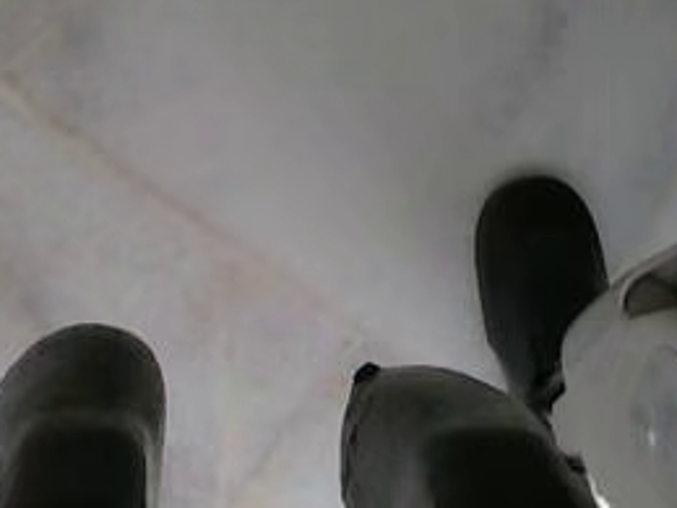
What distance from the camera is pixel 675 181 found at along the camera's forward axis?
66.5cm

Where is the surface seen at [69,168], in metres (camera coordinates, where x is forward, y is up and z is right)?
(0.649, 0.054, -0.168)

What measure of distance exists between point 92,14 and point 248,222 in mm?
160

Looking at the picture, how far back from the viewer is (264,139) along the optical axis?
652 millimetres

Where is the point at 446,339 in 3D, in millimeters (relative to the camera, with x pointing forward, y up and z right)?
(671, -53, 64)

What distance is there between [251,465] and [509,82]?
28.2 cm

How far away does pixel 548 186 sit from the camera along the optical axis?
2.140ft

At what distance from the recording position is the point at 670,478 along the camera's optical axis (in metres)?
0.333

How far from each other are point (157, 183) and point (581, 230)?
0.251 meters

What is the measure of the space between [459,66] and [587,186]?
0.341 feet

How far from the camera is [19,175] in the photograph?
0.649 metres

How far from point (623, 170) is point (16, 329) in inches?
15.09

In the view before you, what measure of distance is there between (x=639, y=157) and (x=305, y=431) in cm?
25.8

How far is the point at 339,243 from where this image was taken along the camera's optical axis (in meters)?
0.661

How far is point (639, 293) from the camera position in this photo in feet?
1.165

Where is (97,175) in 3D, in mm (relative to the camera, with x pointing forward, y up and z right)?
(651, 49, -150)

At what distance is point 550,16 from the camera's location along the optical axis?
2.137ft

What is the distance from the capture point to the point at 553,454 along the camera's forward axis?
0.288 ft
